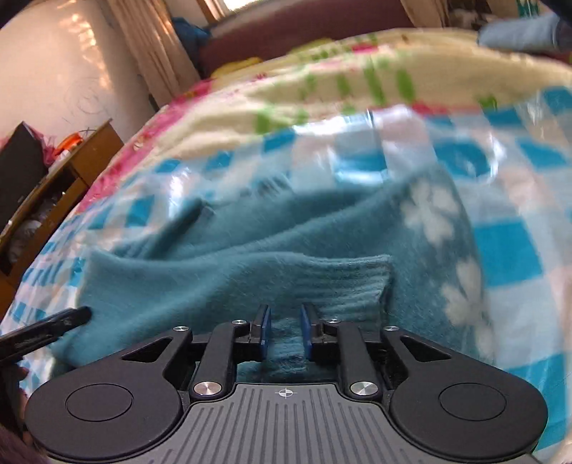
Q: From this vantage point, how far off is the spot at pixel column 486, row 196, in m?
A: roughly 0.173 metres
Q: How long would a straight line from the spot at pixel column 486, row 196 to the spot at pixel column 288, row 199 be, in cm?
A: roughly 17.6 centimetres
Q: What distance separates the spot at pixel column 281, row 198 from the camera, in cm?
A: roughly 24.5 centimetres
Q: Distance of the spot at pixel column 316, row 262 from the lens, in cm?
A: roughly 17.0 centimetres
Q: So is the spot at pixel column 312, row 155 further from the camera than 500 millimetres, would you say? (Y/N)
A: N
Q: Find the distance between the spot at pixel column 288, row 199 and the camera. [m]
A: roughly 0.237 metres
